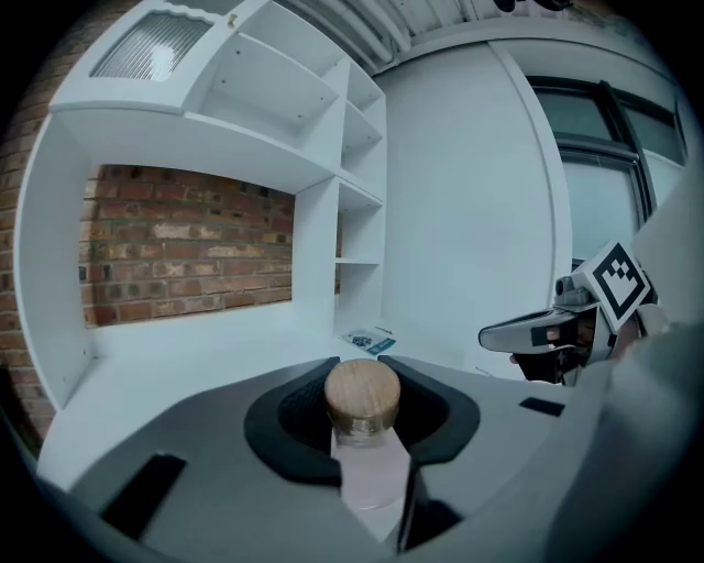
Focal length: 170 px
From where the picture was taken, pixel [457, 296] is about 59.9 cm away.
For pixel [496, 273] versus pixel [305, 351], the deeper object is pixel [496, 273].
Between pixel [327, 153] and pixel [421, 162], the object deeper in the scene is pixel [421, 162].
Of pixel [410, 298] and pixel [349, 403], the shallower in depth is pixel [349, 403].
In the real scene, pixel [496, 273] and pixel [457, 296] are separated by 17.8 cm, point to point.
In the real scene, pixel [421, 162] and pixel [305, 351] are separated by 89.0 cm, point to point.
